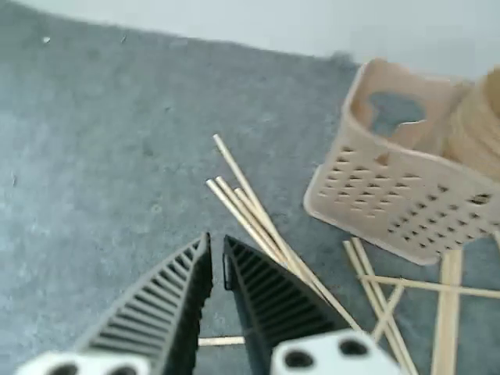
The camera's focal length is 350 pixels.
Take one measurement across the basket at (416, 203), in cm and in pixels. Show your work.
Physical span ~ 17.0 cm
Edge pixels: (385, 249), (456, 83)
Span in pixels = sqrt((456 - 385)**2 + (249 - 83)**2) = 181 px
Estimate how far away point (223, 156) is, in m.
0.409
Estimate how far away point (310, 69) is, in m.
0.480
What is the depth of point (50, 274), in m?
0.340
